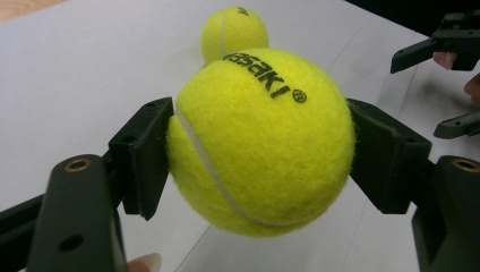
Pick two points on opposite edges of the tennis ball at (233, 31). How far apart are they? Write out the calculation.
Actual span ≈ 5.7 cm
Endpoints: (202, 40), (263, 23)
Span in the image = √((263 − 202)² + (40 − 23)²) = 63 px
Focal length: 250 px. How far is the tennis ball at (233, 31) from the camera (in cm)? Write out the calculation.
Distance = focal length × actual span / span in the image = 250 × 5.7 / 63 = 22.6 cm
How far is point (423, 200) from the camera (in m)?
0.072
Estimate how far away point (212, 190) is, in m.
0.063
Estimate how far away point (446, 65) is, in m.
0.254
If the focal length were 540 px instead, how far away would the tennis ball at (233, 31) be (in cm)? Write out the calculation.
Distance = focal length × actual span / span in the image = 540 × 5.7 / 63 = 48.9 cm
